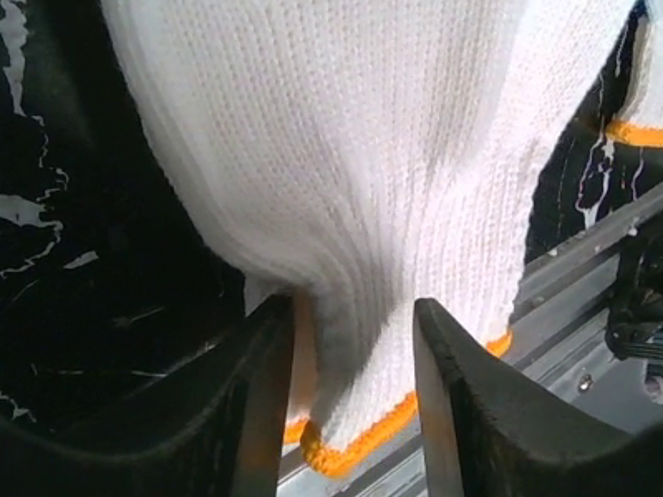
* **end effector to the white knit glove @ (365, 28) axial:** 2.7 centimeters
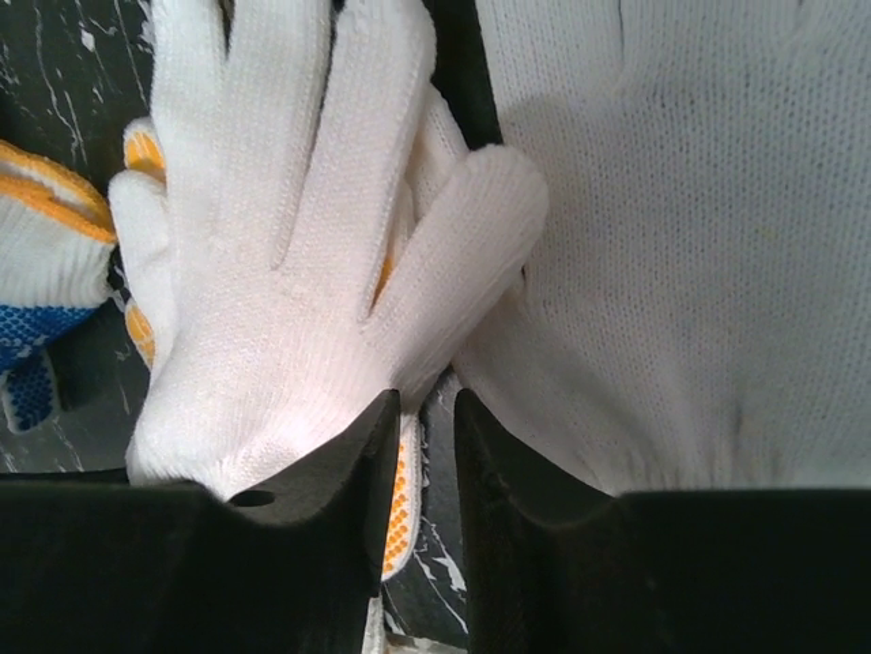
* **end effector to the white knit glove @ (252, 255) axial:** 3.3 centimeters
